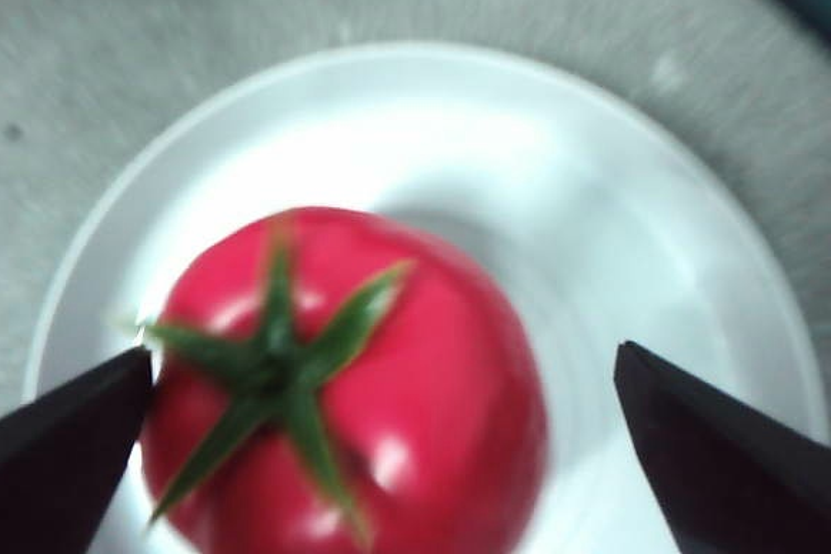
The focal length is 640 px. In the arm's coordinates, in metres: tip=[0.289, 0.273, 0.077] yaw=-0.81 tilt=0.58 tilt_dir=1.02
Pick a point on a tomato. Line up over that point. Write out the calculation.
Tomato: at (347, 384)
Where the gripper would land: (390, 364)
Error right in the picture ≈ -0.003 m
Error up in the picture ≈ -0.002 m
Picture right, in the arm's axes = (cos(yaw), sin(yaw)) = (cos(-0.81), sin(-0.81)) = (0.689, -0.724)
Picture up, in the arm's axes = (-sin(yaw), cos(yaw)) = (0.724, 0.689)
Move = error right * picture right + error up * picture up = -0.003 * (0.689, -0.724) + (-0.002) * (0.724, 0.689) = (-0.004, 0.001) m
Goal = tip + move = (0.289, 0.273) + (-0.004, 0.001) = (0.285, 0.274) m
Length of the move = sqrt((-0.004)^2 + 0.001^2) = 0.004 m
Lined up to begin with (within 0.02 m)? 0.004 < 0.02, so yes
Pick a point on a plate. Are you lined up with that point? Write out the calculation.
Plate: at (631, 197)
Where the gripper would land: (390, 364)
Error right in the picture ≈ 0.055 m
Error up in the picture ≈ 0.040 m
Picture right, in the arm's axes = (cos(yaw), sin(yaw)) = (cos(-0.81), sin(-0.81)) = (0.689, -0.724)
Picture up, in the arm's axes = (-sin(yaw), cos(yaw)) = (0.724, 0.689)
Move = error right * picture right + error up * picture up = 0.055 * (0.689, -0.724) + 0.040 * (0.724, 0.689) = (0.067, -0.012) m
Goal = tip + move = (0.289, 0.273) + (0.067, -0.012) = (0.356, 0.261) m
Length of the move = sqrt(0.067^2 + (-0.012)^2) = 0.068 m
Lined up (within 0.02 m)? 0.068 >= 0.02, so no
